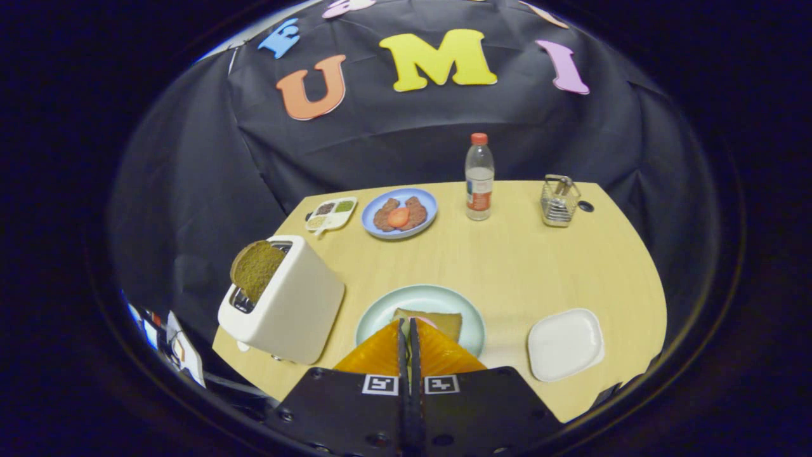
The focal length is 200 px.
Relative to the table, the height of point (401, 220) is 3cm.
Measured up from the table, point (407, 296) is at 2cm.
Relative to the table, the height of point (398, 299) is 2cm.
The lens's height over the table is 33cm.
